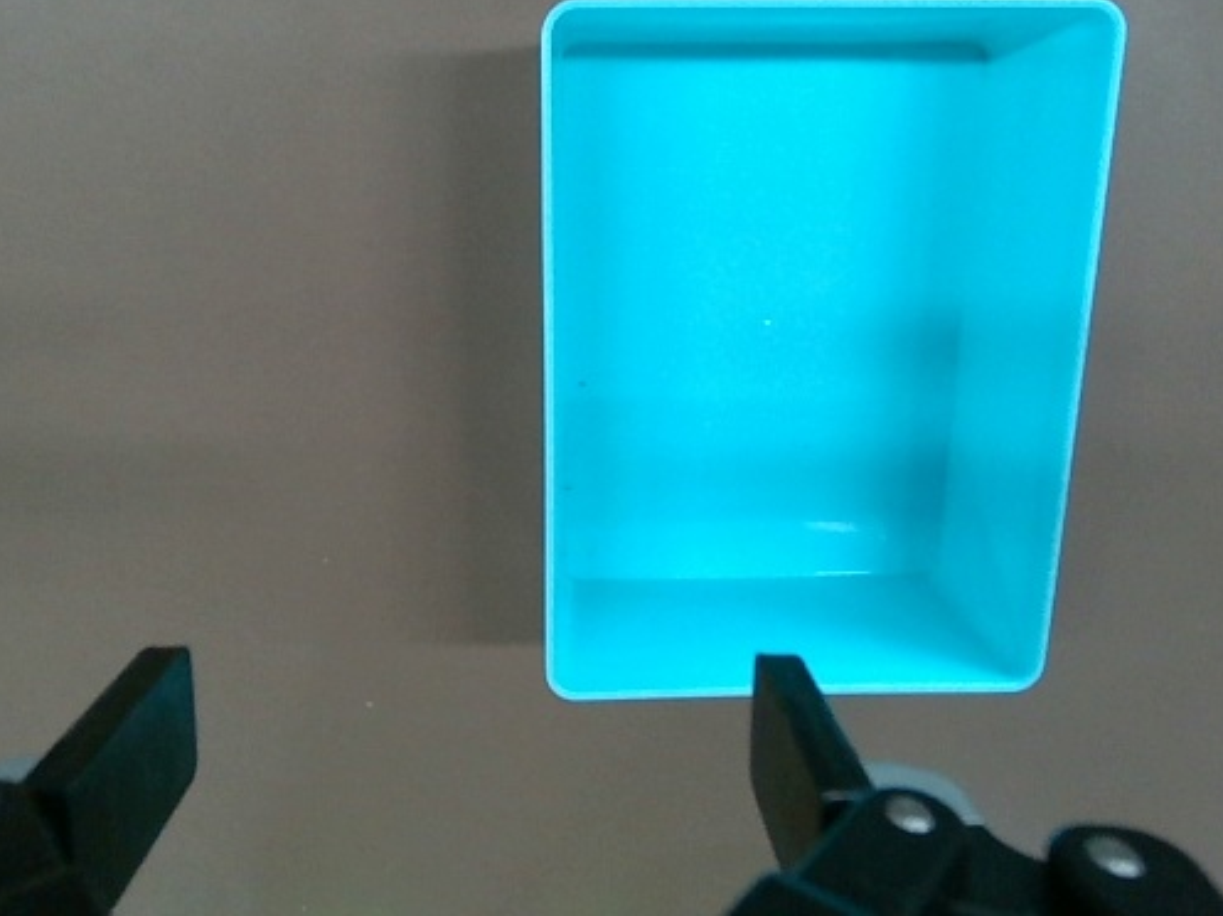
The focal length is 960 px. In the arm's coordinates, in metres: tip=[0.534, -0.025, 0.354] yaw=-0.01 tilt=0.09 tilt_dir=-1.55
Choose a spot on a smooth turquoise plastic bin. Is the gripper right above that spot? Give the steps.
Smooth turquoise plastic bin: at (825, 208)
Spot straight below the gripper: (516, 308)
Gap right in the image ≈ 0.162 m
Gap up in the image ≈ 0.052 m
Image right, in the arm's axes = (cos(yaw), sin(yaw)) = (cos(-0.01), sin(-0.01)) = (1.000, -0.010)
Image up, in the arm's axes = (-sin(yaw), cos(yaw)) = (0.010, 1.000)
Move = gap right × image right + gap up × image up = 0.162 × (1.000, -0.010) + 0.052 × (0.010, 1.000) = (0.163, 0.050) m
New position = tip + move = (0.534, -0.025) + (0.163, 0.050) = (0.697, 0.025) m
Length of the move = √(0.163² + 0.050²) = 0.170 m
Lined up (within 0.02 m)? 0.170 ≥ 0.02, so no
